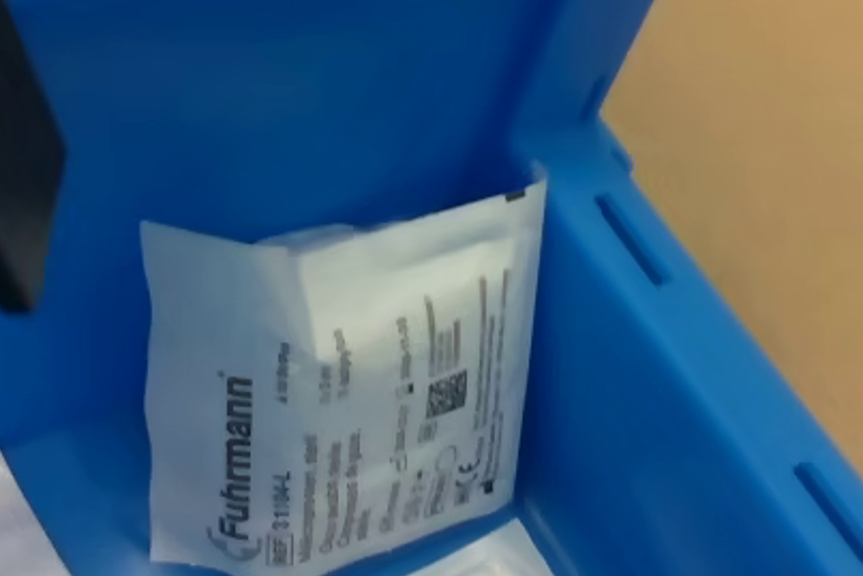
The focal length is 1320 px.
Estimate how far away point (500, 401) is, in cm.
24.0
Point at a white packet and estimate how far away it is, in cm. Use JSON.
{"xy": [339, 371], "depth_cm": 21.2}
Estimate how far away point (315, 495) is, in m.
0.225
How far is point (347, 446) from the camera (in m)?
0.223
